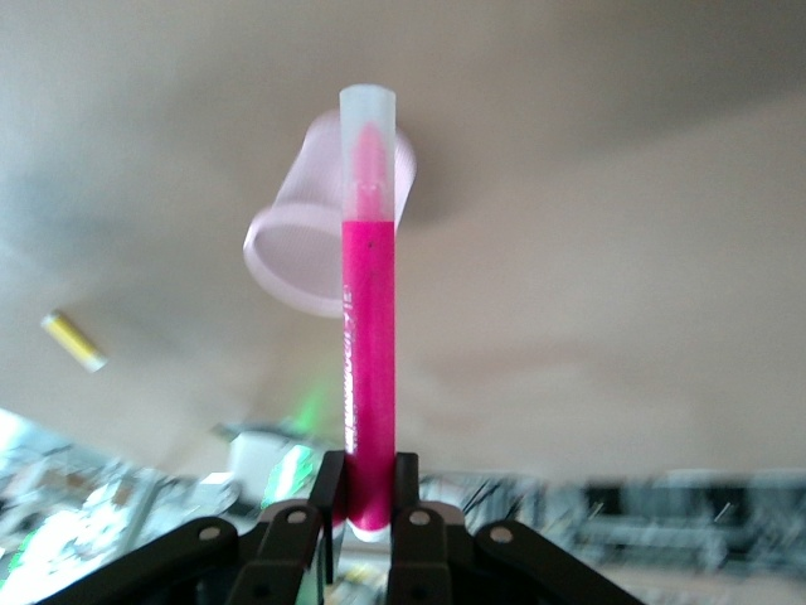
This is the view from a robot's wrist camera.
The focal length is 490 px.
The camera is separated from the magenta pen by 13cm.
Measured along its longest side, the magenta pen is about 13cm.
